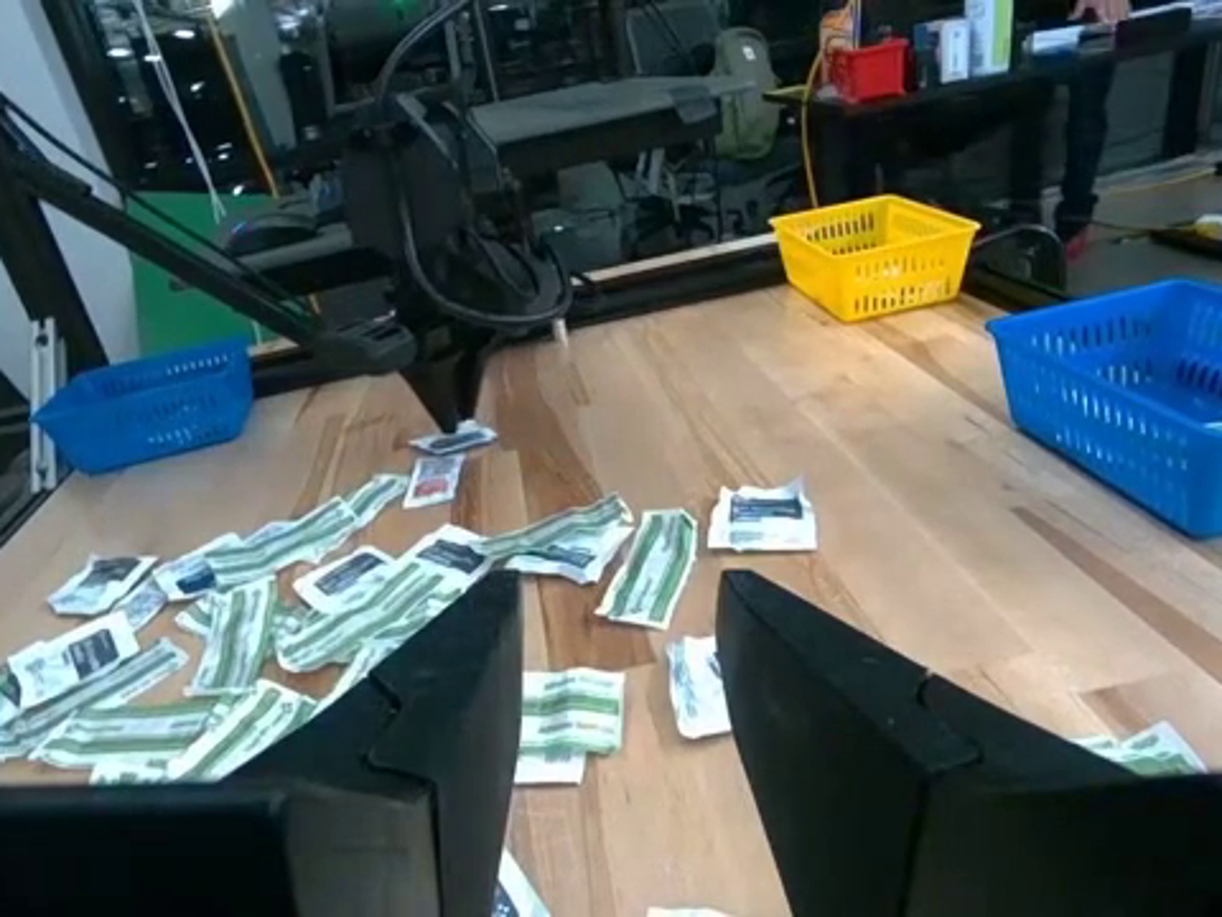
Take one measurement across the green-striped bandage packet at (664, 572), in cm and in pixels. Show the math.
Real size ≈ 3.1 cm
Edge pixels: (627, 557), (686, 582)
Size in pixels = √((686 - 627)² + (582 - 557)²) = 64 px
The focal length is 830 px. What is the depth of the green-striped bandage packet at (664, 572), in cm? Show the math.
Depth = focal length · real size / size in pixels = 830 · 3.1 / 64 = 40.2 cm
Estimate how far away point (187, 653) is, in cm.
39.8
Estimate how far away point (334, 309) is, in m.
1.04
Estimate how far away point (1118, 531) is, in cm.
34.8
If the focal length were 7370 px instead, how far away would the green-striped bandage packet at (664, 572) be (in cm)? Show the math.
Depth = focal length · real size / size in pixels = 7370 · 3.1 / 64 = 357.0 cm
